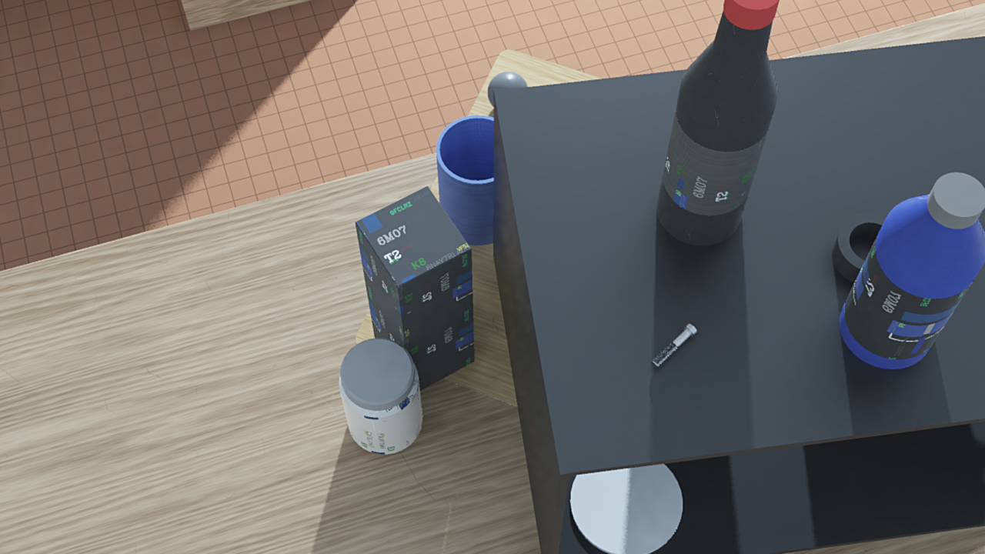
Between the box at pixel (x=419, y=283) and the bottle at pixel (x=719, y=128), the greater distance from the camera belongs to the box.
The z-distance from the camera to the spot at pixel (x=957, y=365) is 893 mm.
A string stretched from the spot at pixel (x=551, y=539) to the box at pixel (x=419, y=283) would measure 210 mm.
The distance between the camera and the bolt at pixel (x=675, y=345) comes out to 892 mm.
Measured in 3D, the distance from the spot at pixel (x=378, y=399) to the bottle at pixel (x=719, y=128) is 365 mm.
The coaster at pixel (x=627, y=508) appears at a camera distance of 1092 mm.
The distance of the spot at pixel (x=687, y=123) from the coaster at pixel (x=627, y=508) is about 382 mm.
